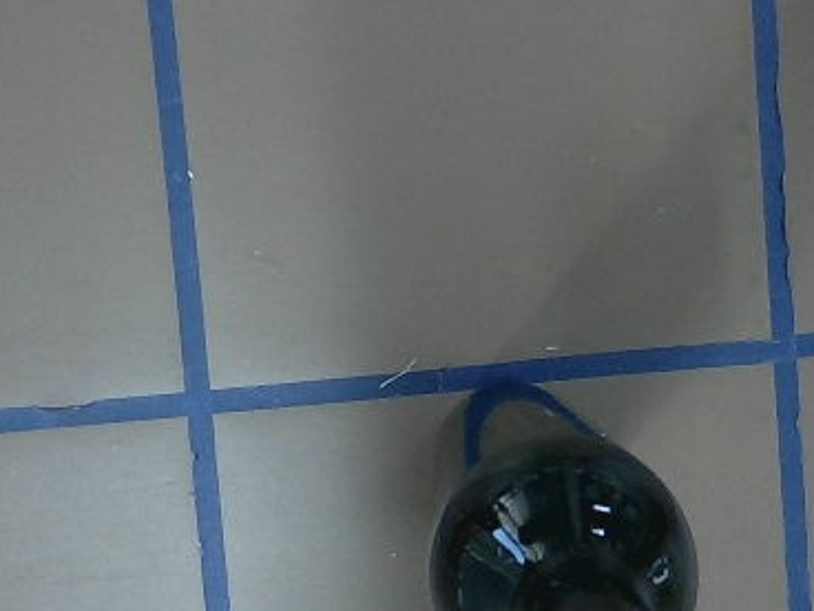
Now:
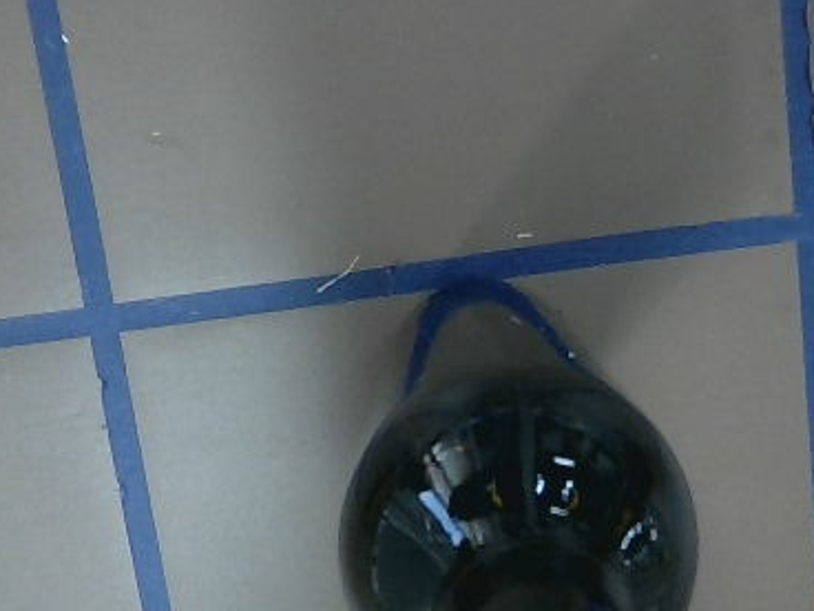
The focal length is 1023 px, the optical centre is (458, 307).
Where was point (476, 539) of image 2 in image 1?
[537, 557]
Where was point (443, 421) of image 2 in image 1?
[509, 478]
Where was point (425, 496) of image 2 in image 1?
[497, 533]
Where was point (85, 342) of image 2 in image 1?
[183, 421]
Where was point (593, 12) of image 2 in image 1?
[613, 172]
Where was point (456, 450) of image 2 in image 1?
[519, 498]
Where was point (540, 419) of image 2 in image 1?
[582, 476]
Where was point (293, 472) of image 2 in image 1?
[349, 539]
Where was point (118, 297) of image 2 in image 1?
[214, 385]
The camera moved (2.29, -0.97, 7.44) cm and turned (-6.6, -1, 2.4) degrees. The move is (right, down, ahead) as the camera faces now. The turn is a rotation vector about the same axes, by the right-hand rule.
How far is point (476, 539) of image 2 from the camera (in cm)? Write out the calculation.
Match in image 1: (537, 557)
Lens distortion: small
Corrected for the turn = (537, 557) rotated by (6.6, 1, -2.4) degrees = (561, 432)
Shift in y = 432 − 539 = -107 px
Pixels from centre = 432 − 307 = 125 px
Depth = (focal length × move down − pixels from centre × move ahead) ÷ shift = (1023 × (-0.97) − 125 × 7.44) ÷ (-107) = (-992.31 − 930) ÷ (-107) = -1922.31 ÷ (-107) = 18.0 cm
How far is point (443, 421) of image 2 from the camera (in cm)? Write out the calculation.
Match in image 1: (509, 478)
Lens distortion: small
Corrected for the turn = (509, 478) rotated by (6.6, 1, -2.4) degrees = (531, 356)
Shift in x = 531 − 443 = 88 px
Pixels from centre = 531 − 458 = 73 px
Depth = (focal length × move right − pixels from centre × move ahead) ÷ shift = (1023 × 2.29 − 73 × 7.44) ÷ 88 = (2342.67 − 543.12) ÷ 88 = 1799.55 ÷ 88 = 20.4 cm
